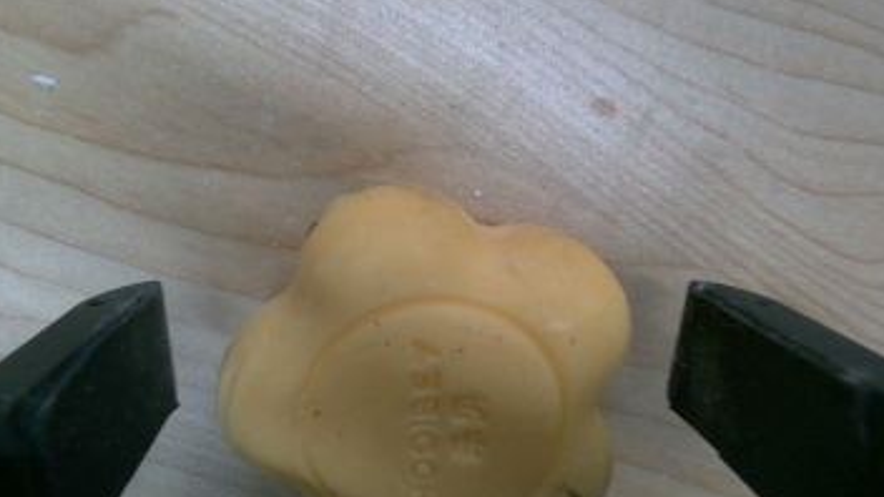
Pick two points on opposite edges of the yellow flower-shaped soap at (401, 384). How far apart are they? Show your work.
Physical size: about 5.9 cm
Endpoints: (243, 333), (609, 452)
Size in the image = sqrt((609 - 243)^2 + (452 - 333)^2) = 385 px
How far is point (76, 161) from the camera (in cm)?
10.1
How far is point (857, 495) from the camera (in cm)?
6.3
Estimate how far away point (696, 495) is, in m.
0.119
